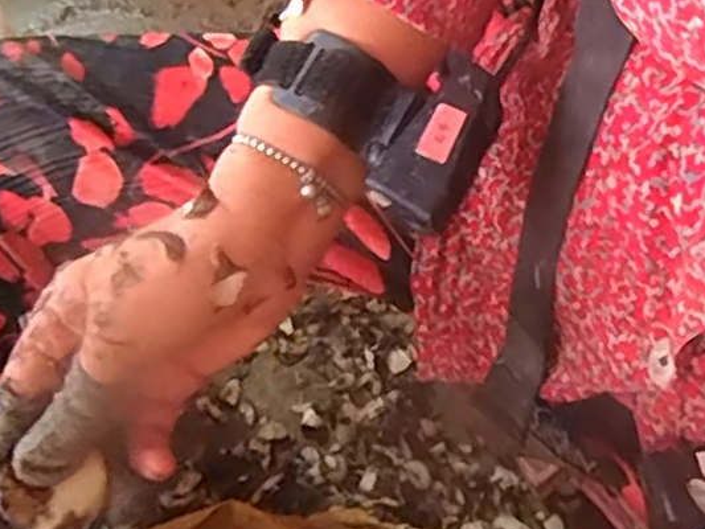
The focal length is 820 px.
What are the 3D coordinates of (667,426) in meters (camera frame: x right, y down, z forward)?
(0.124, 0.063, 0.319)

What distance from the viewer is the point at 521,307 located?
0.38 m

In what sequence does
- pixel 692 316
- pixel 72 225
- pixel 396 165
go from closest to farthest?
pixel 692 316 < pixel 396 165 < pixel 72 225

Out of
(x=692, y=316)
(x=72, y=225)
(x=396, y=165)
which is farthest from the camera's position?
(x=72, y=225)

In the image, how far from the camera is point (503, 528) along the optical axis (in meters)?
0.70

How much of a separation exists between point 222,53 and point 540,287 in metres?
0.22

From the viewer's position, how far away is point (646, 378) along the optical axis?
308mm

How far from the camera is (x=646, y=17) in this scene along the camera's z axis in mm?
235

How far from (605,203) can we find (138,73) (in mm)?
269

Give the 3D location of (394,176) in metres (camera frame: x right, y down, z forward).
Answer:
(0.017, -0.034, 0.311)

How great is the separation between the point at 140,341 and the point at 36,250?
0.751ft

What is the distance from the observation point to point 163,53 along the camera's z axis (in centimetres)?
46.0

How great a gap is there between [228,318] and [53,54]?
8.85 inches

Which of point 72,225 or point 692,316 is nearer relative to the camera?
point 692,316

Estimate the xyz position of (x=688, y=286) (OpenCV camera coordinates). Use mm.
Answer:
(114, 7, 269)

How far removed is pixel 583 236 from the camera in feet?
1.07

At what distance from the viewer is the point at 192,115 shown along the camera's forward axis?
0.45 m

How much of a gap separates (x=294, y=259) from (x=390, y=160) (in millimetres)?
55

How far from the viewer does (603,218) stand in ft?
1.03

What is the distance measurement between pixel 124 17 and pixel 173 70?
2.574ft

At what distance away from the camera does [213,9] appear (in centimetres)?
116.2
